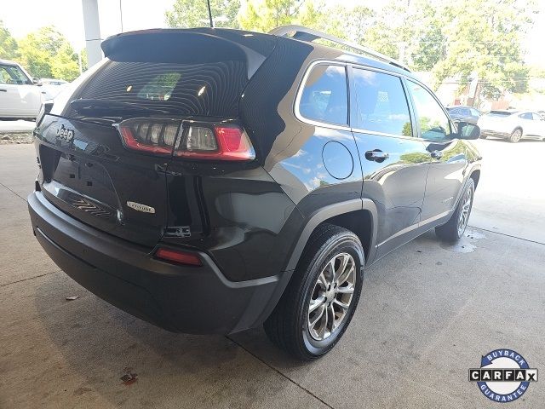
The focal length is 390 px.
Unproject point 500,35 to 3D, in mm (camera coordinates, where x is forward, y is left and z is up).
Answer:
(27547, -16230, 12043)

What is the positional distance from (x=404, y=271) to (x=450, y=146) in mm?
1244

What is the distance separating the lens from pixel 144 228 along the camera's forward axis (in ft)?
5.51

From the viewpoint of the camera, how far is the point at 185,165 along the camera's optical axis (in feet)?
5.15

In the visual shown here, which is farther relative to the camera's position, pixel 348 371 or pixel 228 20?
pixel 228 20

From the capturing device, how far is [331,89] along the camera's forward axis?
2.20m

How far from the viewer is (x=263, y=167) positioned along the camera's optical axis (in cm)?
167

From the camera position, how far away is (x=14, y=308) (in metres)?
2.53

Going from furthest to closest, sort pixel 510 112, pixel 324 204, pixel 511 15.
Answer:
pixel 511 15 > pixel 510 112 > pixel 324 204

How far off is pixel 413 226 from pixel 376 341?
1.15 metres

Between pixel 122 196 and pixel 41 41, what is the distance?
5829 centimetres

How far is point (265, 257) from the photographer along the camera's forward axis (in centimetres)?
175

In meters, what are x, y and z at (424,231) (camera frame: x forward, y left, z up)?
(3.60, -1.41, -0.25)

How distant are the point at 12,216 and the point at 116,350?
109 inches

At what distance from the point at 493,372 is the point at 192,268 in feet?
6.36

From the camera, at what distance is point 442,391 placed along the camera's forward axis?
2102mm

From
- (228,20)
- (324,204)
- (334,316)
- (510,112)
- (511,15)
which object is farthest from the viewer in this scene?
(228,20)

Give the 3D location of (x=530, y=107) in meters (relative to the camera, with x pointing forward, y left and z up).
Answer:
(40.25, -26.82, 10.06)

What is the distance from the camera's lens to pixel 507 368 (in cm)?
237

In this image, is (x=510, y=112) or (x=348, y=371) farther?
(x=510, y=112)

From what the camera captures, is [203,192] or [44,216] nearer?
[203,192]

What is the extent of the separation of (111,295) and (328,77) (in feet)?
5.25

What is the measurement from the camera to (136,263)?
1646 millimetres
